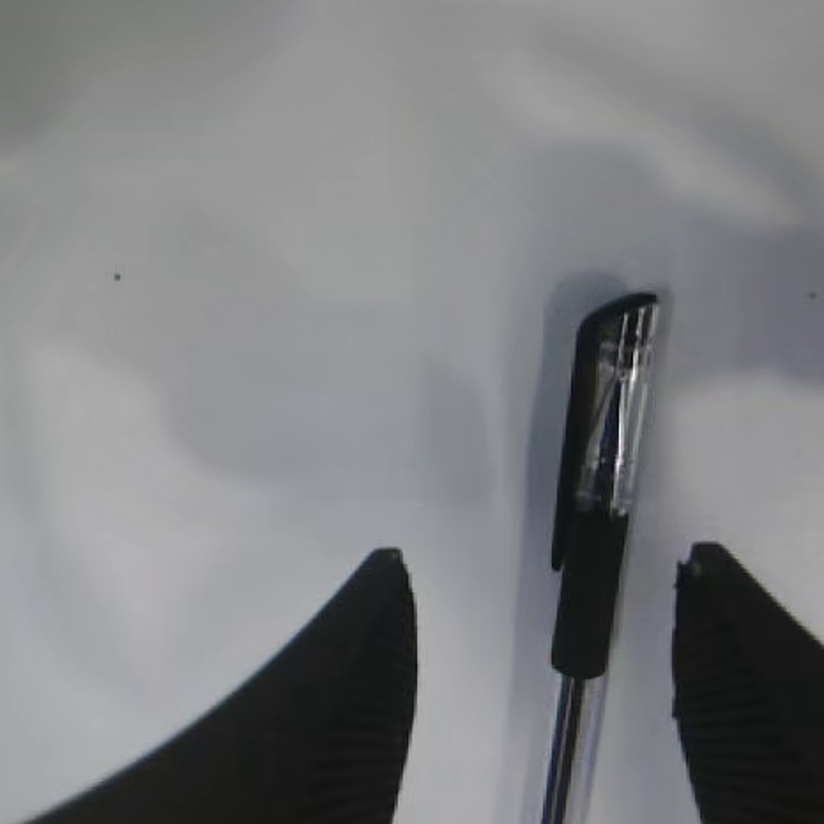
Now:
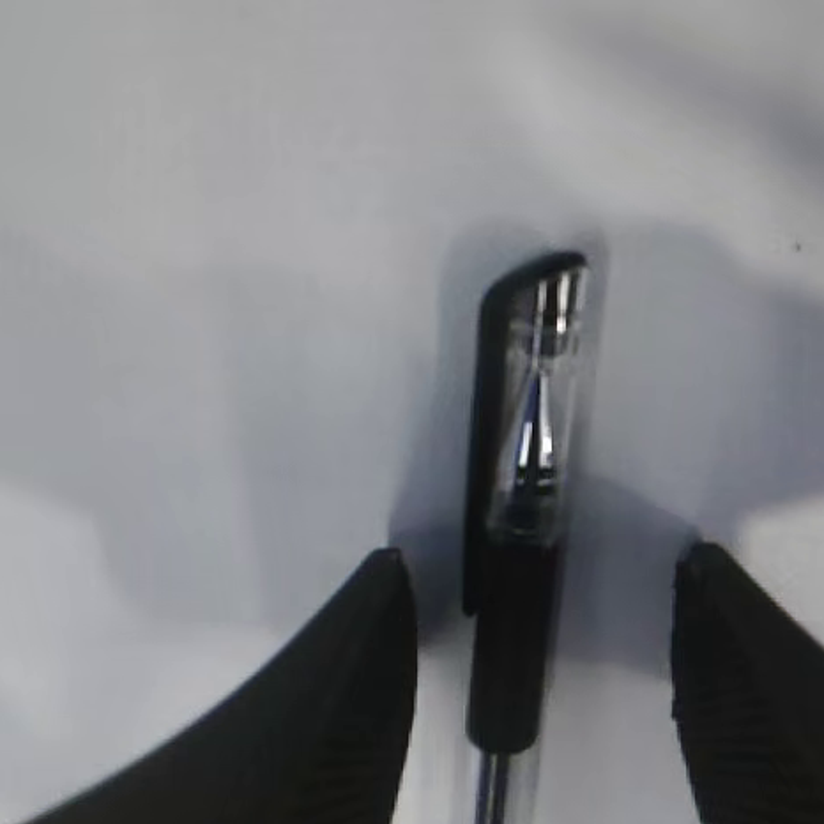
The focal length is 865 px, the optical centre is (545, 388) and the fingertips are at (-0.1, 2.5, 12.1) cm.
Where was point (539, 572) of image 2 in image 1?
[614, 536]
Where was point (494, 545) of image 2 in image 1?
[580, 511]
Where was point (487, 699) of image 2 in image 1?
[567, 635]
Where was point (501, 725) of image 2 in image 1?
[581, 651]
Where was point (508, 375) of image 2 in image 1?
[598, 382]
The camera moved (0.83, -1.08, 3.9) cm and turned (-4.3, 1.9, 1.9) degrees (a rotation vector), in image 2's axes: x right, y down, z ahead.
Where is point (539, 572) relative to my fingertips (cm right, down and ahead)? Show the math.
Match in image 1: (614, 536)
Lens distortion: small
Corrected for the turn = (614, 536) rotated by (4.3, -1.9, -1.9) degrees = (588, 468)
Disparity in y = 468 − 572 = -104 px
Pixels from centre = 468 − 388 = 80 px
Depth = (focal length × move down − pixels from centre × move ahead) / disparity = (865 × (-1.08) − 80 × 3.9) / (-104) = (-934.2 − 312) / (-104) = -1246.2 / (-104) = 12.0 cm
Right of the camera = (x − centre x) × depth / focal length = (539 − 545) × 12.0 / 865 = -0.1 cm
Down from the camera = (y − centre y) × depth / focal length = (572 − 388) × 12.0 / 865 = 2.6 cm
Offset = (right, down, depth) − fingertips = (-0.1, 2.6, 12.0) − (-0.1, 2.5, 12.1) = (0.0, 0.1, -0.1) cm
Would closing now pinch that exact spot? yes
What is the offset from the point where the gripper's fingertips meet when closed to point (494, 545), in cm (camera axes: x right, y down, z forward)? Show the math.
Match in image 1: (580, 511)
Lens distortion: small
Corrected for the turn = (580, 511) rotated by (4.3, -1.9, -1.9) degrees = (554, 445)
Disparity in y = 445 − 545 = -100 px
Pixels from centre = 445 − 388 = 57 px
Depth = (focal length × move down − pixels from centre × move ahead) / disparity = (865 × (-1.08) − 57 × 3.9) / (-100) = (-934.2 − 222.3) / (-100) = -1156.5 / (-100) = 11.6 cm
Right of the camera = (x − centre x) × depth / focal length = (494 − 545) × 11.6 / 865 = -0.7 cm
Down from the camera = (y − centre y) × depth / focal length = (545 − 388) × 11.6 / 865 = 2.1 cm
Offset = (right, down, depth) − fingertips = (-0.7, 2.1, 11.6) − (-0.1, 2.5, 12.1) = (-0.6, -0.4, -0.5) cm
Would closing now pinch that exact spot? yes
